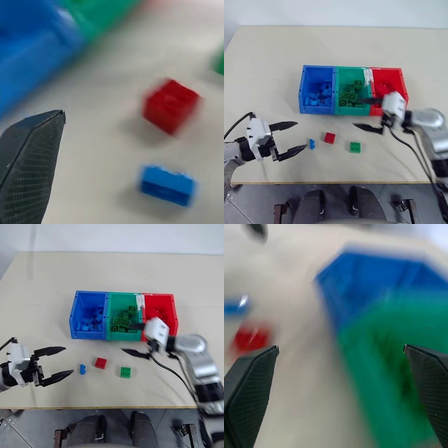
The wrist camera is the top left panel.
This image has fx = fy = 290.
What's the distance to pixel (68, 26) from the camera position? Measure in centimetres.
22.0 centimetres

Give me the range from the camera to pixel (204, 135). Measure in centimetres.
19.8 centimetres

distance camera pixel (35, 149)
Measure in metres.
0.077 metres

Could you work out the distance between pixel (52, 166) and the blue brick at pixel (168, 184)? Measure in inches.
3.5 inches

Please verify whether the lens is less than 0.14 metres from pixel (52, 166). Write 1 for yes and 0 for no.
1

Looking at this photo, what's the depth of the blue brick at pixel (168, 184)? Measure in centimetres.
16.0 centimetres

